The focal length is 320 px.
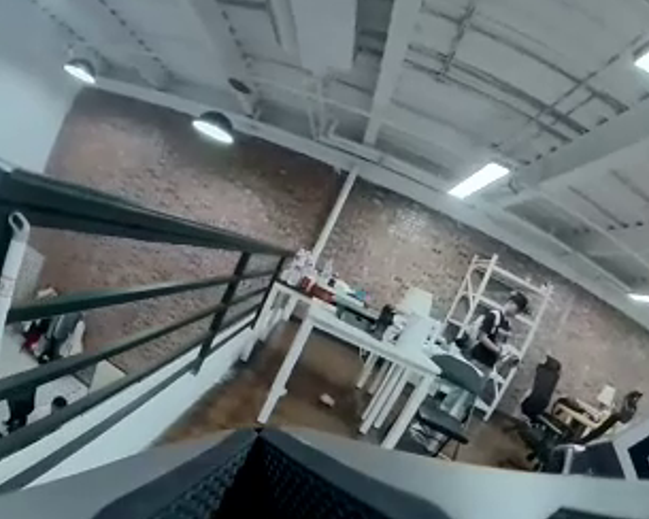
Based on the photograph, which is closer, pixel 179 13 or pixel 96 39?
pixel 179 13

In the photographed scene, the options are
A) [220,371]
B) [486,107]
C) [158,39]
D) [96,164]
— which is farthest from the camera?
[96,164]

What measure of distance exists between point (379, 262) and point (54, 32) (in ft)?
21.812

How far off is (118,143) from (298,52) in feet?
13.287

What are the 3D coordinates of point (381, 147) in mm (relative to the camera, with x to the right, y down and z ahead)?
(870, -1634, 4652)

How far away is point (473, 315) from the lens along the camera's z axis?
15.286ft

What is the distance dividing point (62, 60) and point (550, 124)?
7.217m

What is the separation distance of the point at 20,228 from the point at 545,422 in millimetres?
5950

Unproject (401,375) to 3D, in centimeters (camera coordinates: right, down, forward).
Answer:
(62.8, 91.9, 251.4)

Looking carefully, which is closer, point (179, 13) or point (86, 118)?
point (179, 13)

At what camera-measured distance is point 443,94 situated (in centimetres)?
308.7

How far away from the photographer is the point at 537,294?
4626 millimetres

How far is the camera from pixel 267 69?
3.896 metres

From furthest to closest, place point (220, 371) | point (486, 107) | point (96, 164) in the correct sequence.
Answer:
point (96, 164), point (486, 107), point (220, 371)

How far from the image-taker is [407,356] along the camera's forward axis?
5.893ft

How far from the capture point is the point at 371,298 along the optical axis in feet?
15.612

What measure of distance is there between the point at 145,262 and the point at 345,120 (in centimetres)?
390.6

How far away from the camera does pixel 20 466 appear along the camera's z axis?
0.518 m

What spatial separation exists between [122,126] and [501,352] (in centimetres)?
667.4

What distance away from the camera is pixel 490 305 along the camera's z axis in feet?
14.979

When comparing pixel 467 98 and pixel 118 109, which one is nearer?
pixel 467 98

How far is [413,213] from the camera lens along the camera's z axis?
4.825 metres

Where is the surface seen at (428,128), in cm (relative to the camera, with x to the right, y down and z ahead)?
(130.6, -158.6, 380.7)
